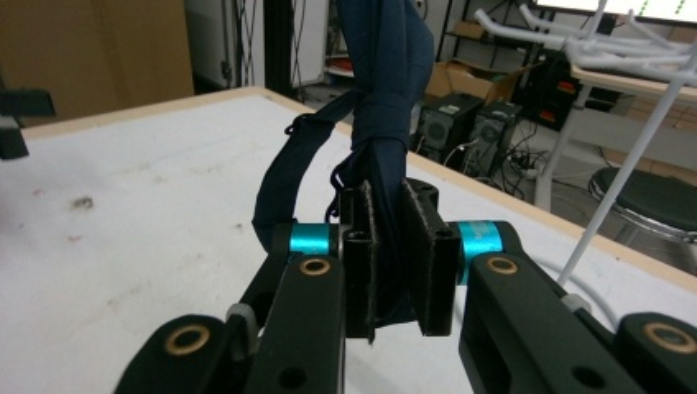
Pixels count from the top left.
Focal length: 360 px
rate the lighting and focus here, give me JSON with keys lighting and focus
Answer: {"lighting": "adequate indoor light, dimmer in the background", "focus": "gripper reasonably clear, slightly soft overall"}
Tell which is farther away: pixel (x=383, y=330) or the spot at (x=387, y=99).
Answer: pixel (x=383, y=330)
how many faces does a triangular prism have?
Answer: 5 faces
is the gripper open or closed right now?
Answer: mostly closed, pinching dark fabric
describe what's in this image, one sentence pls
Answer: A black two-jaw gripper with bright blue accents holds dark navy fabric above a white tabletop, with a cluttered room of cables, boxes and a stool behind it.
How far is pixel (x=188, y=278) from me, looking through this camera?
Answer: 284 millimetres
